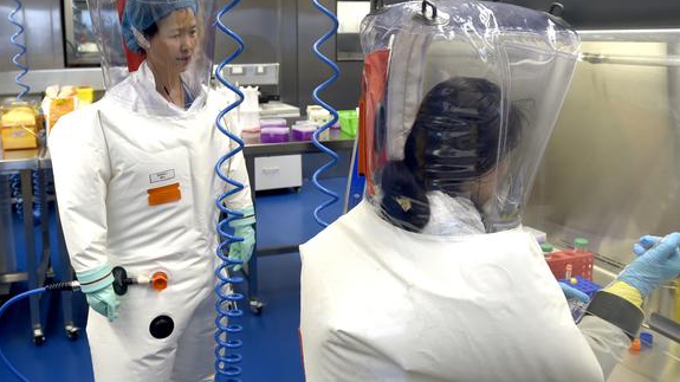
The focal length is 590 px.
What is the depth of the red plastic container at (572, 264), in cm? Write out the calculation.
Edges: (545, 260), (594, 259)
Actual span: about 13.5 cm
Span in pixels = sqrt((594 - 545)^2 + (260 - 259)^2) = 49 px
Distance = focal length * actual span / span in pixels = 590 * 13.5 / 49 = 162.6 cm
